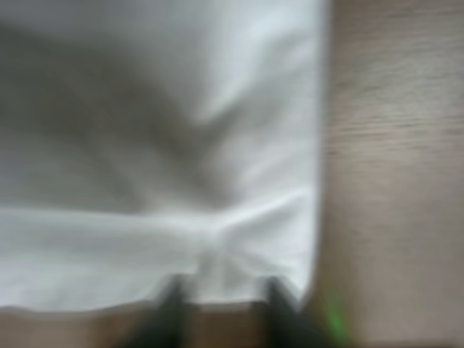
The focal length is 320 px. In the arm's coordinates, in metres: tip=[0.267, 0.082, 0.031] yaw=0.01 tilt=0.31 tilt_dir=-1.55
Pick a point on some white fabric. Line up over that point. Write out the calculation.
White fabric: pixel (117, 120)
Spot straight below the gripper: (224, 193)
Offset right in the image ≈ -0.036 m
Offset up in the image ≈ 0.033 m
Image right, in the arm's axes = (cos(yaw), sin(yaw)) = (cos(0.01), sin(0.01)) = (1.000, 0.010)
Image up, in the arm's axes = (-sin(yaw), cos(yaw)) = (-0.010, 1.000)
Move = offset right · image right + offset up · image up = -0.036 · (1.000, 0.010) + 0.033 · (-0.010, 1.000) = (-0.036, 0.033) m
Goal = tip + move = (0.267, 0.082) + (-0.036, 0.033) = (0.231, 0.115) m
Distance to move = √((-0.036)² + 0.033²) = 0.049 m
Lined up before moving (within 0.02 m)? 0.049 ≥ 0.02, so no
